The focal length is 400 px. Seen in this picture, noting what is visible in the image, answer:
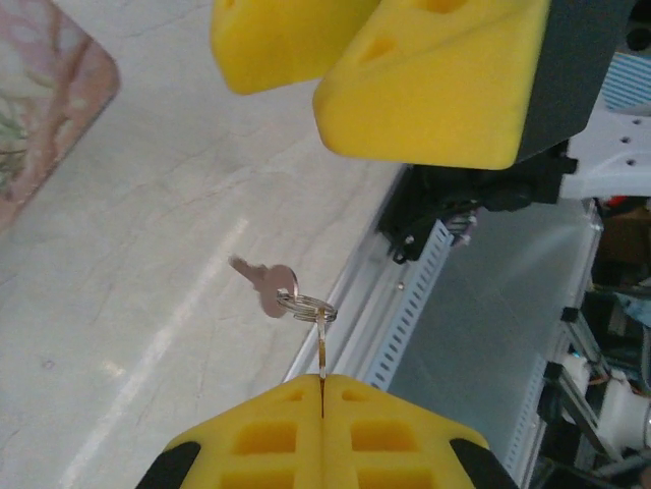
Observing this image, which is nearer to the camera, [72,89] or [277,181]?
[72,89]

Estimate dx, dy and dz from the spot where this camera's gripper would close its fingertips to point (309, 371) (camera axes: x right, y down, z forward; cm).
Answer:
(-1.0, 7.8, 26.9)

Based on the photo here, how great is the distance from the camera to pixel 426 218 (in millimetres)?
432

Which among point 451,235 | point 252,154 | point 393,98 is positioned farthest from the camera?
point 451,235

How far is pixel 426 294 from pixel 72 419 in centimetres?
36.1

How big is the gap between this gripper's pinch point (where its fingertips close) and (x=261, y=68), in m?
0.083

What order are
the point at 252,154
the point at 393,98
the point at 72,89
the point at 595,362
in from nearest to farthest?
the point at 393,98
the point at 72,89
the point at 252,154
the point at 595,362

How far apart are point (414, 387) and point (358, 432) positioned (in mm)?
428

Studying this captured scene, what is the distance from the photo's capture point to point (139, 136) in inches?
10.21

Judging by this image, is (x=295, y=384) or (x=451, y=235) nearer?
(x=295, y=384)

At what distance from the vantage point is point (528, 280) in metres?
0.645

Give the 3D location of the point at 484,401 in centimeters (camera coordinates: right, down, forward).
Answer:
(23.8, 22.5, 57.3)

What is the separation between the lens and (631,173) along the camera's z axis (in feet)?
0.982

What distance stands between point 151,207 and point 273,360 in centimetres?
15.9

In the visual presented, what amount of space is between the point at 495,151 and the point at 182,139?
0.247 m

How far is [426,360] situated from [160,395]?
31.2 centimetres

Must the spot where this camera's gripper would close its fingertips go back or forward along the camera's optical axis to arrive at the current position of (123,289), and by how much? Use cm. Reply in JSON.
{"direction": "forward", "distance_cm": 16.5}

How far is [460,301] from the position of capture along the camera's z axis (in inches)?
20.31

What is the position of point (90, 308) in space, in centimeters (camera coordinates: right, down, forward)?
(-14.2, 3.9, 24.6)

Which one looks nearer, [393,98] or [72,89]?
[393,98]

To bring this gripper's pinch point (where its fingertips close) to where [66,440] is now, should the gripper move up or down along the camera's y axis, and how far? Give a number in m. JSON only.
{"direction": "down", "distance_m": 0.083}

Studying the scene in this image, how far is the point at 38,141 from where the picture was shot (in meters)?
0.155

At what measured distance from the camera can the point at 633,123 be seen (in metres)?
0.312

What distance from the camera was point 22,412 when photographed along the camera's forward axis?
226mm

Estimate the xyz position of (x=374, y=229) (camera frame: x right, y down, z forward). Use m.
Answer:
(0.056, -0.016, 0.407)

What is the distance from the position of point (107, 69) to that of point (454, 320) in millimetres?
462

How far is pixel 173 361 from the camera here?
28.1cm
